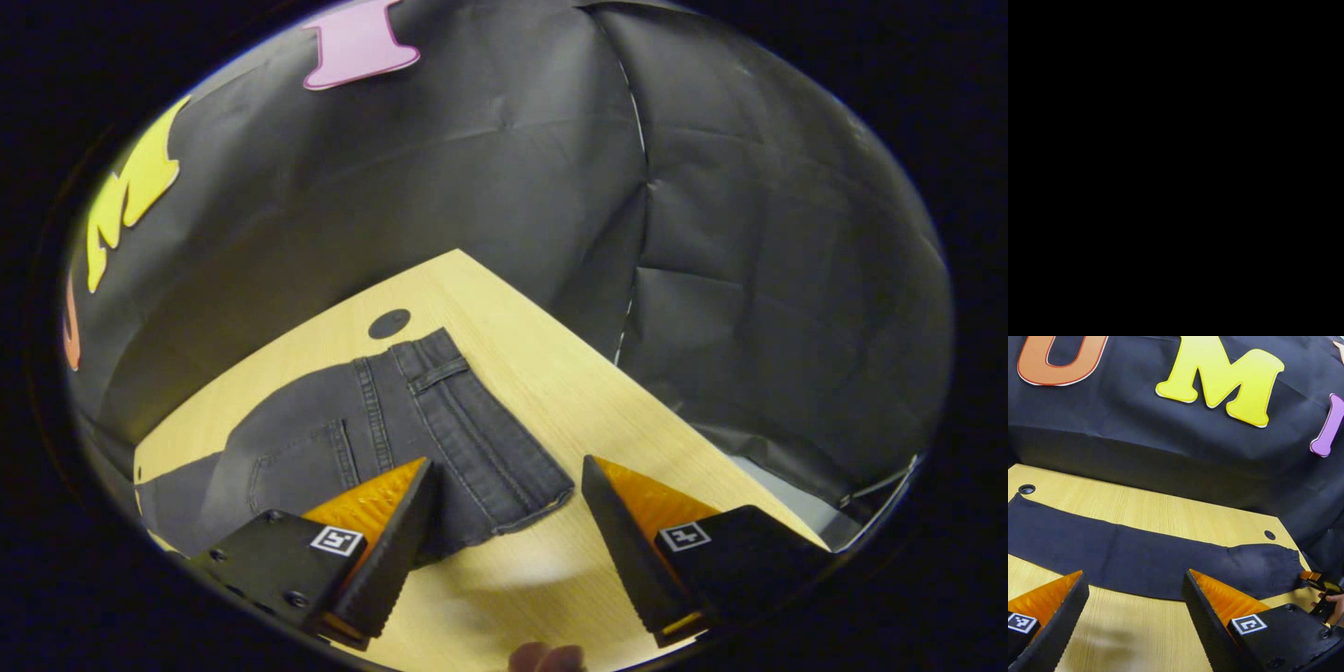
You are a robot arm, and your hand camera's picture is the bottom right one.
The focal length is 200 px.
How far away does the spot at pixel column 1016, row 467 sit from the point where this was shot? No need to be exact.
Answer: 20 inches.
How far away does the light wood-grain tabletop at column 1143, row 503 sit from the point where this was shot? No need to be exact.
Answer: 23 inches.
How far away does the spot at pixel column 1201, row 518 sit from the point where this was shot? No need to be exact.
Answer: 24 inches.
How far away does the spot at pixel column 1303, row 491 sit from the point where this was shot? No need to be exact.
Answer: 28 inches.
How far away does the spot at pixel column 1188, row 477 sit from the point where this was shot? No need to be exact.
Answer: 24 inches.
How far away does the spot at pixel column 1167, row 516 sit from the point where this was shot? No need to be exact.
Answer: 23 inches.
